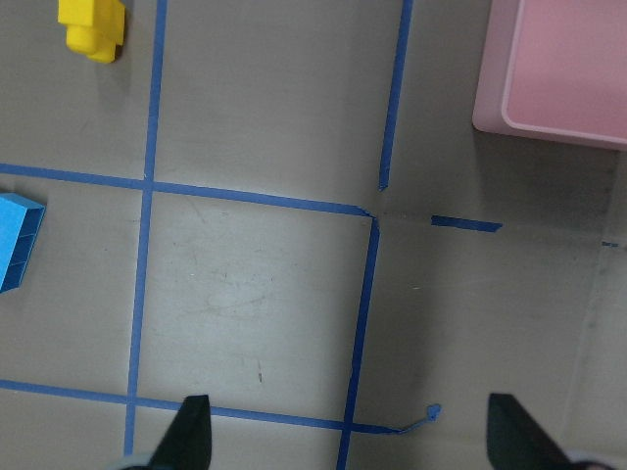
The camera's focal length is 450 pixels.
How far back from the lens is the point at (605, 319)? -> Around 483 millimetres.
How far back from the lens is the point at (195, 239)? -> Around 477 millimetres.
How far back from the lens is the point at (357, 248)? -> Around 476 millimetres.
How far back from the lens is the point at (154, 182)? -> Around 469 millimetres.
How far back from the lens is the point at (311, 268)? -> Around 479 millimetres.
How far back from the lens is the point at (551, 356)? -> Around 489 millimetres.
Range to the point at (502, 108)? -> Around 359 millimetres.
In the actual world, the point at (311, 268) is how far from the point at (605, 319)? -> Around 319 millimetres.
